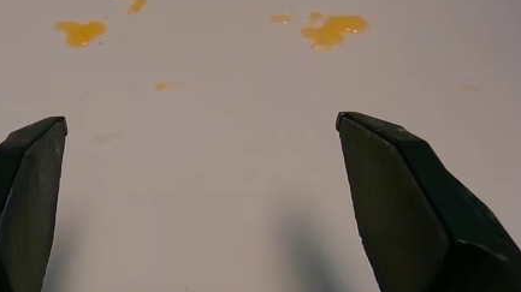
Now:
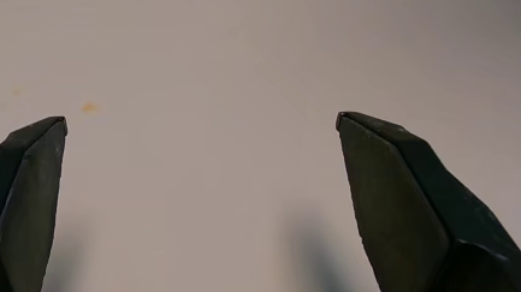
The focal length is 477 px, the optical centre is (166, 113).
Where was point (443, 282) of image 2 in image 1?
on the gripper
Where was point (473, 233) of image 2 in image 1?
on the gripper
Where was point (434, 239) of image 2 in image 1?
on the gripper
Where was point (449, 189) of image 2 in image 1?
on the gripper
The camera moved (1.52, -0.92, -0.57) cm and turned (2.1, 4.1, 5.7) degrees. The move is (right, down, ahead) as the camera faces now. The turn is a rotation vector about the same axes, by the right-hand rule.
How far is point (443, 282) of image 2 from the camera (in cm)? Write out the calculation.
Match in image 1: it moves with the camera, so can't triangulate
Estimated depth ~ 8.3 cm
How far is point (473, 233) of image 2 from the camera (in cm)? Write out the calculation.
Match in image 1: it moves with the camera, so can't triangulate
Estimated depth ~ 7.9 cm
